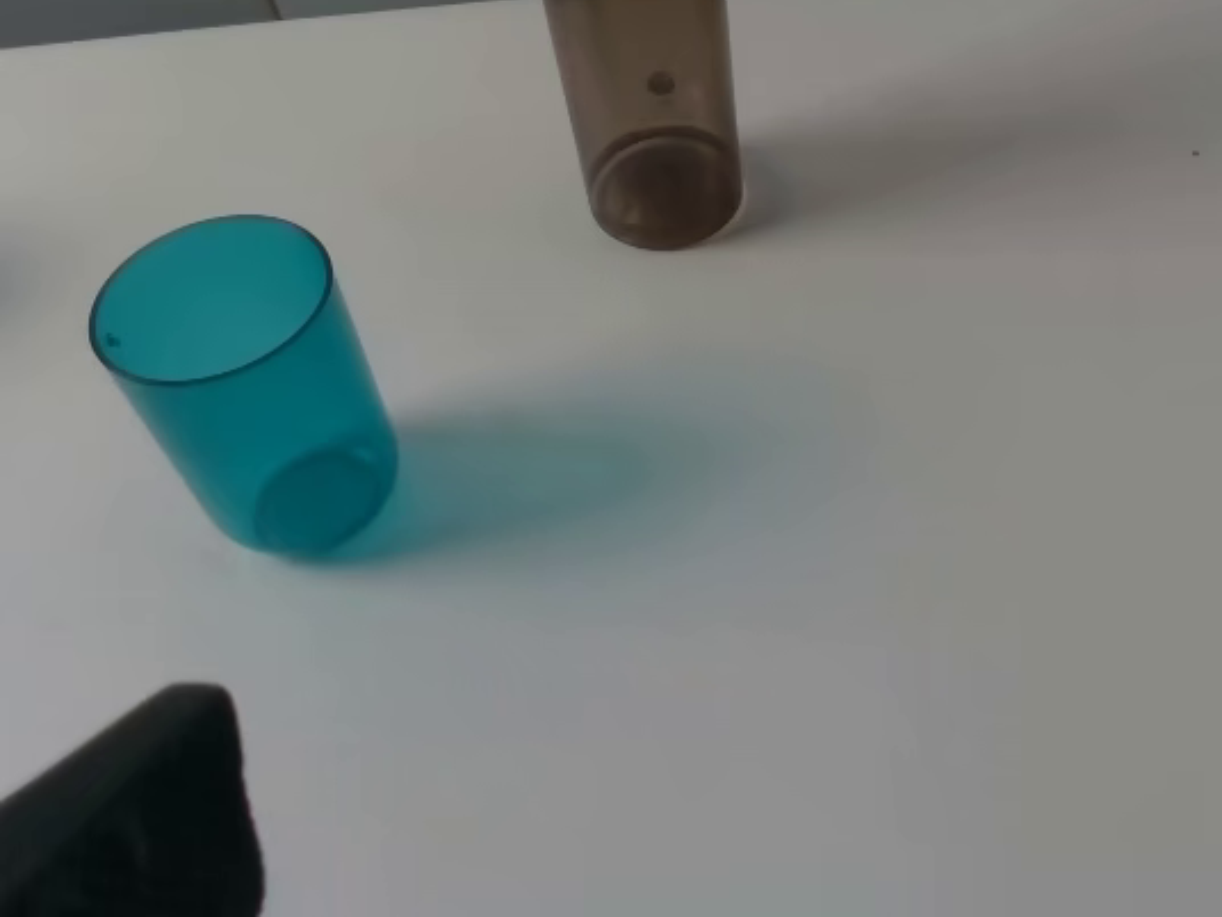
Query: How wide is the teal cup from the gripper's point of view, in millimetres?
Result: 62
Query: Give me the depth of the teal cup. Use millimetres.
Result: 368
Query: Determine the length of the teal cup. Use millimetres.
Result: 106
